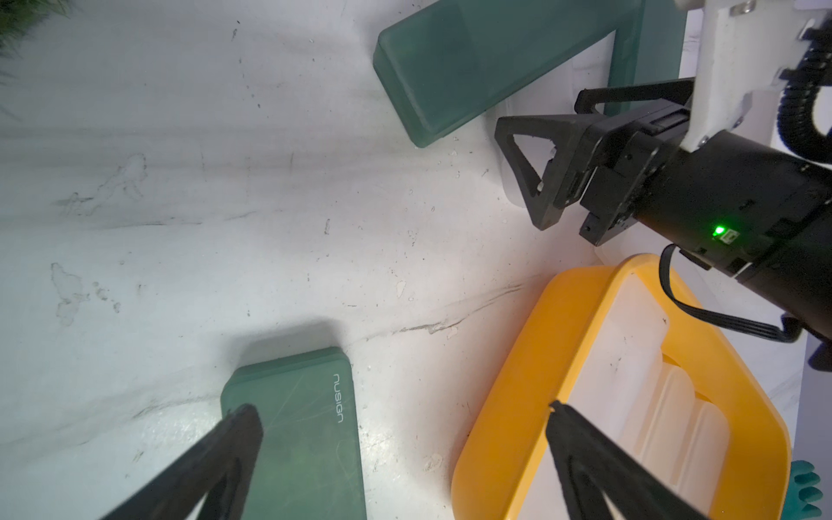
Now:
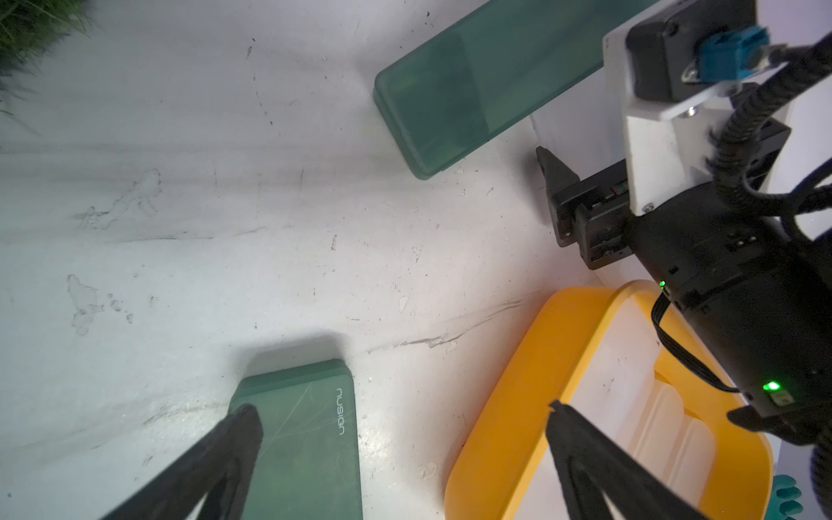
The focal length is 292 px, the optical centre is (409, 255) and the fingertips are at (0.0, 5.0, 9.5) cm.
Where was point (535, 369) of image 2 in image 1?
[538, 353]
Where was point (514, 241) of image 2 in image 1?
[512, 223]
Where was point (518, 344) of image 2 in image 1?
[521, 330]
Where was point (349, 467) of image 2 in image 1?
[349, 457]
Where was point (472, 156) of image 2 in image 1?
[469, 133]
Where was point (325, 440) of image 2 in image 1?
[323, 428]
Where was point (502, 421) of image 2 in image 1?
[506, 408]
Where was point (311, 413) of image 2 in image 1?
[307, 400]
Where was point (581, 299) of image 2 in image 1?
[582, 279]
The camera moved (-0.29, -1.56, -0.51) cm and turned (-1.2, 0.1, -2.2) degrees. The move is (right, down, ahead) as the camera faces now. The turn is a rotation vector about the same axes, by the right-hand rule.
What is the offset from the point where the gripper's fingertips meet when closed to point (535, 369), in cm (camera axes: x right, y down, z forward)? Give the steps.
In image 1: (538, 353)
Lens distortion: small
Without the rotation = (538, 353) rotated by (1.2, -0.1, 2.2) degrees = (533, 351)
Disparity in y = 351 − 369 = -18 px
Pixels from centre = 351 − 255 = 96 px
Depth = (focal length × move down − pixels from centre × move ahead) ÷ disparity = (292 × (-1.56) − 96 × (-0.51)) ÷ (-18) = (-455.52 − (-48.96)) ÷ (-18) = -406.56 ÷ (-18) = 22.6 cm
Right of the camera ≈ 9.7 cm
Down from the camera ≈ 8.2 cm
From the fingertips = (right, down, depth) − fingertips = (9.7, 8.2, 22.6) − (0.0, 5.0, 9.5) = (9.7, 3.2, 13.1) cm
Is that point where the fingertips would close? no
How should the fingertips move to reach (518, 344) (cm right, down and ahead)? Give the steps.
In image 1: (521, 330)
Lens distortion: small
Without the rotation = (521, 330) rotated by (1.2, -0.1, 2.2) degrees = (517, 328)
Disparity in y = 328 − 344 = -16 px
Pixels from centre = 328 − 255 = 73 px
Depth = (focal length × move down − pixels from centre × move ahead) ÷ disparity = (292 × (-1.56) − 73 × (-0.51)) ÷ (-16) = (-455.52 − (-37.23)) ÷ (-16) = -418.29 ÷ (-16) = 26.1 cm
Right of the camera ≈ 9.8 cm
Down from the camera ≈ 7.4 cm
From the fingertips = (right, down, depth) − fingertips = (9.8, 7.4, 26.1) − (0.0, 5.0, 9.5) = (9.8, 2.4, 16.6) cm
Is that point where the fingertips would close? no
